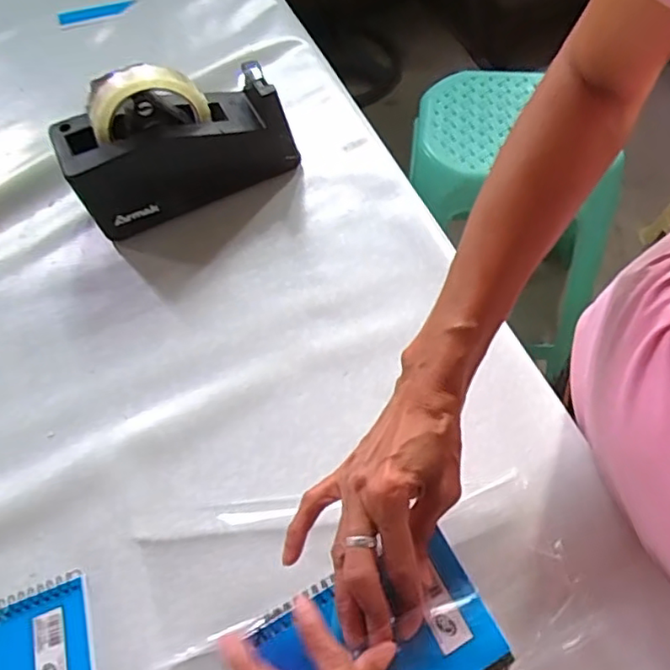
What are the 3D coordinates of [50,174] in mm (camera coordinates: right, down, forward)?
(-286, -164, 627)

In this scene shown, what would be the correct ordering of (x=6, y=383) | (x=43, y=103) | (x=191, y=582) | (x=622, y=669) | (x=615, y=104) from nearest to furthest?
(x=615, y=104) → (x=622, y=669) → (x=191, y=582) → (x=6, y=383) → (x=43, y=103)

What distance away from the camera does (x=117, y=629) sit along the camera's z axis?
0.425 m

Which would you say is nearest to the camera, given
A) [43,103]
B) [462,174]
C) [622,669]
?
[622,669]

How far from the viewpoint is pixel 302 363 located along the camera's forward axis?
505mm

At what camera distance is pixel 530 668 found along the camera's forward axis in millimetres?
373

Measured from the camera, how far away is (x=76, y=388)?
52.0 cm

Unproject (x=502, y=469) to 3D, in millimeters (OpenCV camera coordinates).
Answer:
(124, 98, 436)

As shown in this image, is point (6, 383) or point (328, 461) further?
point (6, 383)

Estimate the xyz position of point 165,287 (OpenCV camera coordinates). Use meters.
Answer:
(-0.153, -0.044, 0.562)

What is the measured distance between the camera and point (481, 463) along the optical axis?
1.446 feet

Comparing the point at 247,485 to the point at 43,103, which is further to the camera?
the point at 43,103

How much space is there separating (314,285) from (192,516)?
8.53 inches

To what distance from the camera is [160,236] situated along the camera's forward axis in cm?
59.1

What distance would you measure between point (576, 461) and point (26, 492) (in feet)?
1.353

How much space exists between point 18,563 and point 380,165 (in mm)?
456

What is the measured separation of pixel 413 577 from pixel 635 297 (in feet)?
0.705

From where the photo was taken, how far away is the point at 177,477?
472mm

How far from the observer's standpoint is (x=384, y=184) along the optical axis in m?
0.596

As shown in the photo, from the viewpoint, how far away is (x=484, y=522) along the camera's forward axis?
16.69 inches

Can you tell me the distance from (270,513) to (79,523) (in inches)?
5.92

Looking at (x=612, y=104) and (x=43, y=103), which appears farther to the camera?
(x=43, y=103)

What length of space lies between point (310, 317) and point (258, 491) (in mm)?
152
